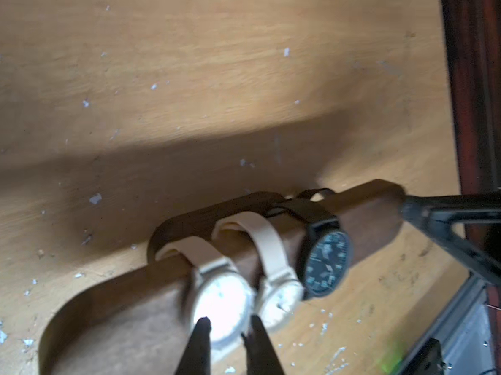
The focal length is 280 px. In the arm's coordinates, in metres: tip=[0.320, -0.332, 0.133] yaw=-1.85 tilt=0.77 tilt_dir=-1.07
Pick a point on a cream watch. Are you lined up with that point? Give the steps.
Cream watch: at (220, 305)
Spot straight below the gripper: (192, 305)
Gap right in the image: about 0.013 m
Gap up in the image: about -0.002 m
Image right, in the arm's axes = (cos(yaw), sin(yaw)) = (cos(-1.85), sin(-1.85)) = (-0.276, -0.961)
Image up, in the arm's axes = (-sin(yaw), cos(yaw)) = (0.961, -0.276)
Move = gap right * image right + gap up * image up = 0.013 * (-0.276, -0.961) + (-0.002) * (0.961, -0.276) = (-0.006, -0.012) m
Target = tip + move = (0.320, -0.332) + (-0.006, -0.012) = (0.314, -0.344) m
Distance to move = sqrt((-0.006)^2 + (-0.012)^2) = 0.013 m
Lined up (within 0.02 m)? 0.013 < 0.02, so yes
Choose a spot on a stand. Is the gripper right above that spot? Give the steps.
Stand: at (115, 333)
Spot straight below the gripper: (192, 305)
Gap right in the image: about -0.028 m
Gap up in the image: about -0.005 m
Image right, in the arm's axes = (cos(yaw), sin(yaw)) = (cos(-1.85), sin(-1.85)) = (-0.276, -0.961)
Image up, in the arm's axes = (-sin(yaw), cos(yaw)) = (0.961, -0.276)
Move = gap right * image right + gap up * image up = -0.028 * (-0.276, -0.961) + (-0.005) * (0.961, -0.276) = (0.003, 0.028) m
Target = tip + move = (0.320, -0.332) + (0.003, 0.028) = (0.323, -0.304) m
Distance to move = sqrt(0.003^2 + 0.028^2) = 0.028 m
Lined up (within 0.02 m)? 0.028 >= 0.02, so no
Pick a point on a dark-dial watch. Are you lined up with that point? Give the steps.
Dark-dial watch: at (328, 263)
Spot straight below the gripper: (192, 305)
Gap right in the image: about 0.087 m
Gap up in the image: about 0.003 m
Image right, in the arm's axes = (cos(yaw), sin(yaw)) = (cos(-1.85), sin(-1.85)) = (-0.276, -0.961)
Image up, in the arm's axes = (-sin(yaw), cos(yaw)) = (0.961, -0.276)
Move = gap right * image right + gap up * image up = 0.087 * (-0.276, -0.961) + 0.003 * (0.961, -0.276) = (-0.021, -0.084) m
Target = tip + move = (0.320, -0.332) + (-0.021, -0.084) = (0.299, -0.416) m
Distance to move = sqrt((-0.021)^2 + (-0.084)^2) = 0.087 m
Lined up (within 0.02 m)? 0.087 >= 0.02, so no
